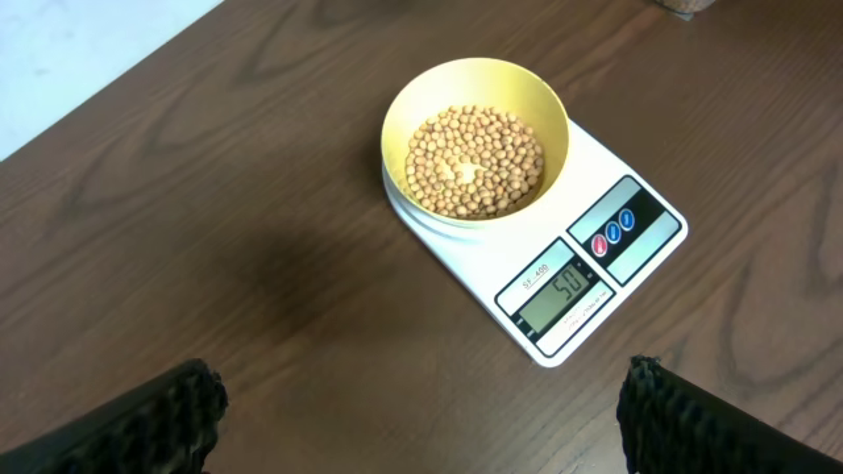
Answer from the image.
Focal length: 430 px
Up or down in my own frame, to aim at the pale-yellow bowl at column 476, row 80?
up
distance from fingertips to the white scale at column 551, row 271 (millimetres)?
224mm
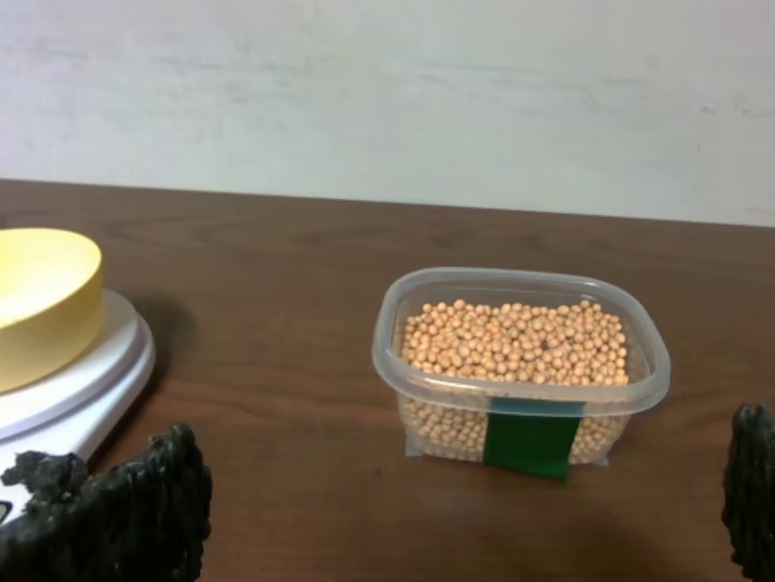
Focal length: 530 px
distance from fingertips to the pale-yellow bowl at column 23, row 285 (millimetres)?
364mm
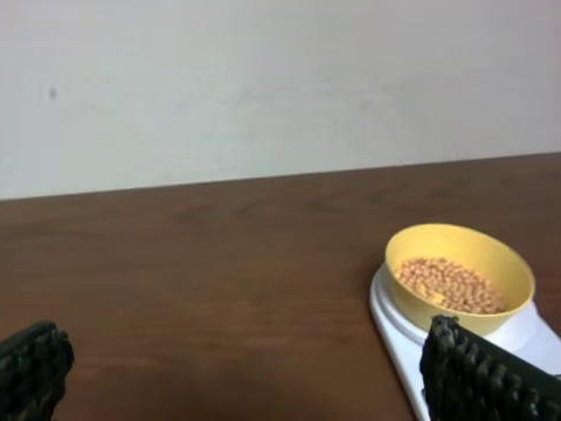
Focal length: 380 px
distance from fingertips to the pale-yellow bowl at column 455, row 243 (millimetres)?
359mm
